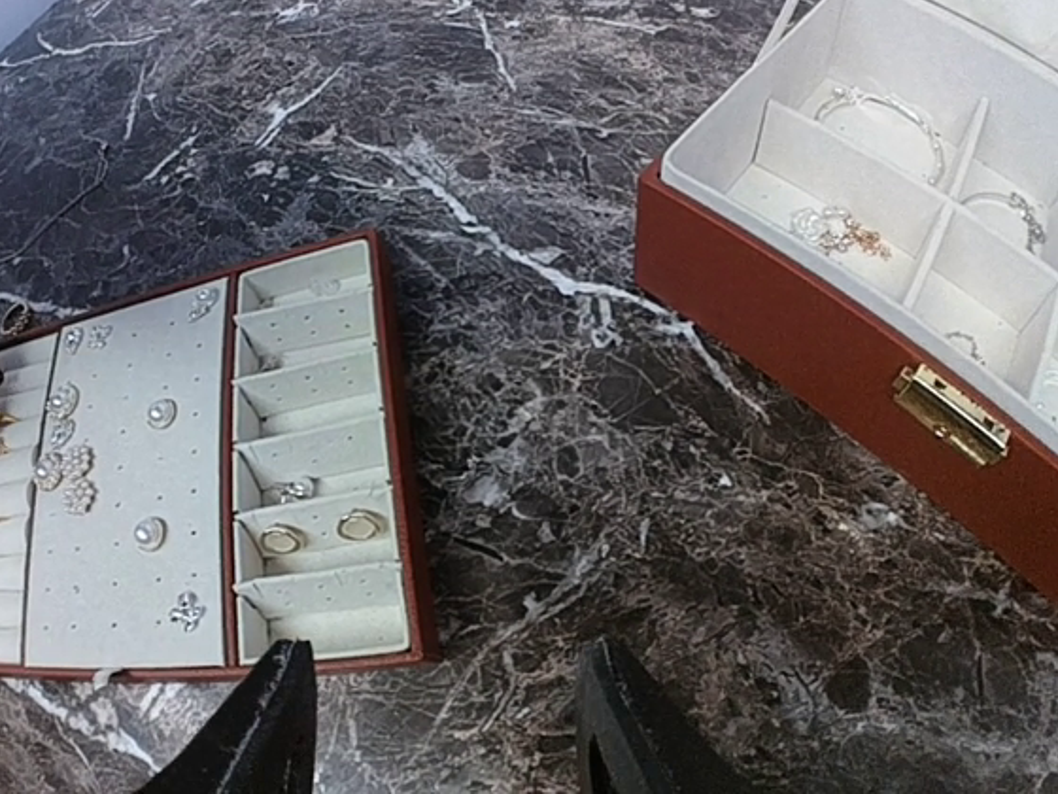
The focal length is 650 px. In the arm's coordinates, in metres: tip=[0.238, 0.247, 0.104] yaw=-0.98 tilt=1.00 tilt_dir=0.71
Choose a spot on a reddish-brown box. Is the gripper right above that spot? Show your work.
Reddish-brown box: pixel (802, 322)
Spot straight below the gripper: (506, 682)
Error right in the image ≈ 0.097 m
Error up in the image ≈ 0.089 m
Image right, in the arm's axes = (cos(yaw), sin(yaw)) = (cos(-0.98), sin(-0.98)) = (0.557, -0.830)
Image up, in the arm's axes = (-sin(yaw), cos(yaw)) = (0.830, 0.557)
Move = error right × image right + error up × image up = 0.097 × (0.557, -0.830) + 0.089 × (0.830, 0.557) = (0.128, -0.031) m
Target = tip + move = (0.238, 0.247) + (0.128, -0.031) = (0.366, 0.216) m
Length of the move = √(0.128² + (-0.031)²) = 0.132 m
Lined up (within 0.02 m)? 0.132 ≥ 0.02, so no
